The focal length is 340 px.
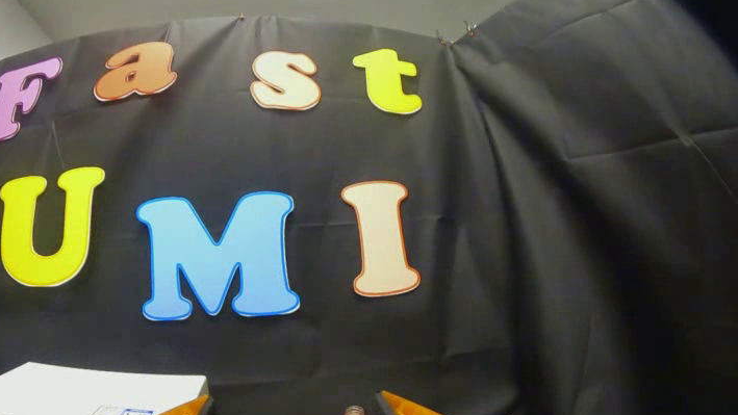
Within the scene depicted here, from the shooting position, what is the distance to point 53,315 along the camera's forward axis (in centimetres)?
43.5

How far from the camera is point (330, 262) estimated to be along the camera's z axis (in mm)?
708

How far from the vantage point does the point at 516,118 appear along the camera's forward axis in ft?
2.738

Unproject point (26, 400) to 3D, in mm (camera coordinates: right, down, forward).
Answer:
(-481, 301, 197)

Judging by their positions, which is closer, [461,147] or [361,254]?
[361,254]

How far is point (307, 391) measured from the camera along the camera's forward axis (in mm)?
606

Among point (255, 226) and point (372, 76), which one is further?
point (372, 76)

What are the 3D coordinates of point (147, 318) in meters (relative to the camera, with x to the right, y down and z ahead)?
(-0.444, 0.248, 0.529)

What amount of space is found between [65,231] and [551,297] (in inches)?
43.88

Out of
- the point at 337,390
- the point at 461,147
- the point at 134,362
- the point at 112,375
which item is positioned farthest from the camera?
the point at 461,147

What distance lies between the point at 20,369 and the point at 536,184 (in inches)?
48.65

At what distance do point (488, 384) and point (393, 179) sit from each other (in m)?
0.659

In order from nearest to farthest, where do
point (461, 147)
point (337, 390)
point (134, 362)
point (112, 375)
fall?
point (112, 375), point (134, 362), point (337, 390), point (461, 147)

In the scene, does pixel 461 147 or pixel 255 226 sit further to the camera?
pixel 461 147

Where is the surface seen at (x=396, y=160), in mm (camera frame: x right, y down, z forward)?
(72, -136, 844)

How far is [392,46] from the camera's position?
39.29 inches

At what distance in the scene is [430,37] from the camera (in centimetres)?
108.5

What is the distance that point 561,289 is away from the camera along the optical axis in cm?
66.1

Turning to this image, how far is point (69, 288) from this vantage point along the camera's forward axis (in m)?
0.471

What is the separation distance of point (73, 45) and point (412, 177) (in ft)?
3.674

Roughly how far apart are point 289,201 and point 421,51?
777 millimetres

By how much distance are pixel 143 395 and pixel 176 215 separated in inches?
16.52

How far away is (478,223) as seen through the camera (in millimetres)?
834
